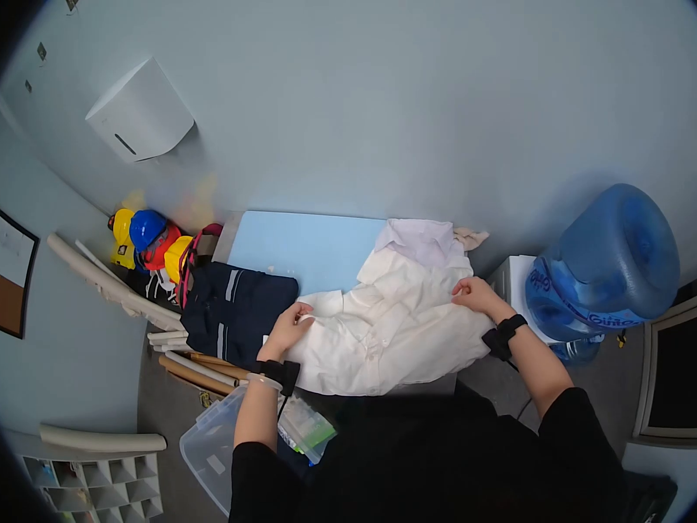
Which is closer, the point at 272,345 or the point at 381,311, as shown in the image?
the point at 272,345

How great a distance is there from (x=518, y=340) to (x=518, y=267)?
0.36 meters

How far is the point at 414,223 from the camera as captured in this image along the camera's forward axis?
0.74 metres

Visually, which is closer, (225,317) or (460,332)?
(460,332)

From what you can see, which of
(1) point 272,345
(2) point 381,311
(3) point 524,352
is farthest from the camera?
(2) point 381,311

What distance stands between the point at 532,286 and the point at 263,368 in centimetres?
73.7

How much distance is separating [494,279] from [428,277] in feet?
1.17

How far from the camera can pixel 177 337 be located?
4.912 ft

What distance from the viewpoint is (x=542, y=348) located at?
1.079ft

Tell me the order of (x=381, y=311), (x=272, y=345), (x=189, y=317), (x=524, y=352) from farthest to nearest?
(x=189, y=317) → (x=381, y=311) → (x=272, y=345) → (x=524, y=352)

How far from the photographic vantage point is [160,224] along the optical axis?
1.11 meters

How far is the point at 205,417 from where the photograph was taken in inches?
24.17

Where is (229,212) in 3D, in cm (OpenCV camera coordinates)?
(-45.0, -17.7, 92.0)

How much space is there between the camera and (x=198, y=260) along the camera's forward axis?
91.5 cm

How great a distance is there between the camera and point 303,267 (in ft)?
2.52

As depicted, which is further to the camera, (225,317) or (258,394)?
(225,317)

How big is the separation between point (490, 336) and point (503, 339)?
1.67 inches

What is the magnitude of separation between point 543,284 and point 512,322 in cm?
15.9

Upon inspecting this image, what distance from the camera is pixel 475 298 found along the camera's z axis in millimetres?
487

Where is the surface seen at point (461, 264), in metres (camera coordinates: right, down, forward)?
(0.298, 0.009, 0.665)

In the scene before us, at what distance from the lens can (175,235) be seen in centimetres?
120.9

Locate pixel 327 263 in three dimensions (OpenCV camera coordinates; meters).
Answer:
(-0.060, 0.007, 0.758)

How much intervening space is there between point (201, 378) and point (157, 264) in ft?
2.38
